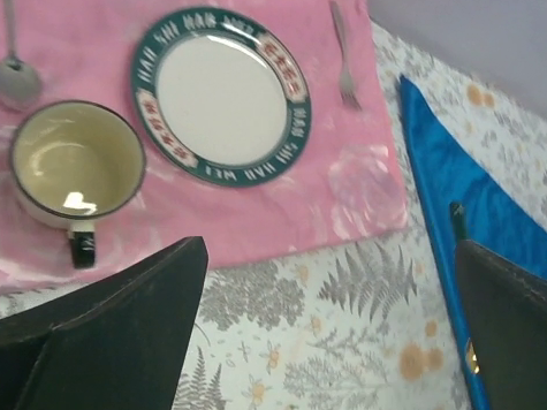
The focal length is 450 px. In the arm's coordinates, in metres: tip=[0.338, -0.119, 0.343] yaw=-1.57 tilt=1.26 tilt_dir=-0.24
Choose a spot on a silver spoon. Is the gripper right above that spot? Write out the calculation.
Silver spoon: at (8, 75)
Going straight down, the gripper lands at: (117, 300)
Error right in the picture ~ -0.113 m
Error up in the picture ~ 0.179 m
Picture right, in the arm's axes = (cos(yaw), sin(yaw)) = (cos(-1.57), sin(-1.57)) = (0.001, -1.000)
Picture up, in the arm's axes = (-sin(yaw), cos(yaw)) = (1.000, 0.001)
Move = error right * picture right + error up * picture up = -0.113 * (0.001, -1.000) + 0.179 * (1.000, 0.001) = (0.179, 0.113) m
Goal = tip + move = (0.338, -0.119) + (0.179, 0.113) = (0.517, -0.006) m
Distance to move = sqrt(0.179**2 + 0.113**2) = 0.212 m
Lined up (within 0.02 m)? 0.212 >= 0.02, so no
